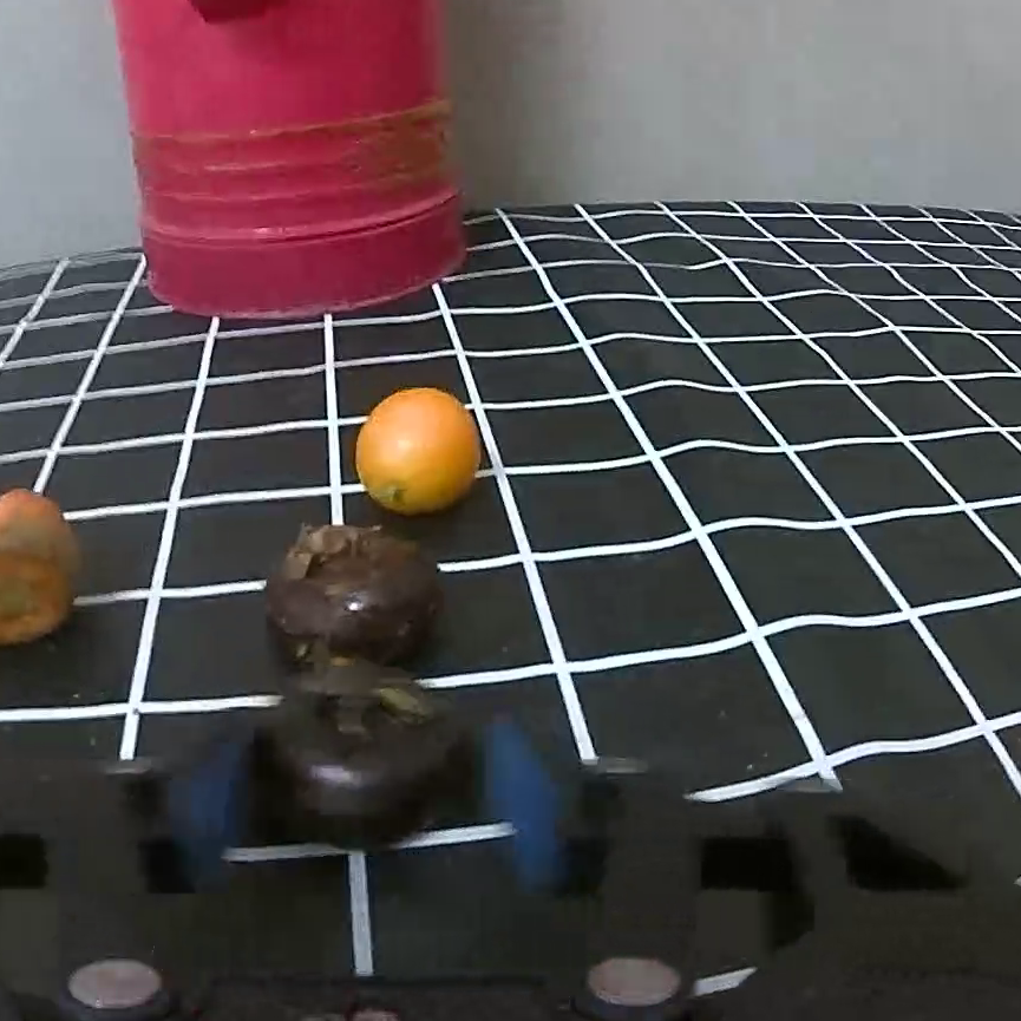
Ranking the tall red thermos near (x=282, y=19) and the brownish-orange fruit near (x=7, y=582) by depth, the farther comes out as the tall red thermos.
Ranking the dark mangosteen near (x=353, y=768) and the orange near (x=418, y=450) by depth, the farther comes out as the orange.
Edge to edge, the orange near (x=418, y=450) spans 3 centimeters.
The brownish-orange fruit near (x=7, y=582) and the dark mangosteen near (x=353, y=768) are 10 centimeters apart.
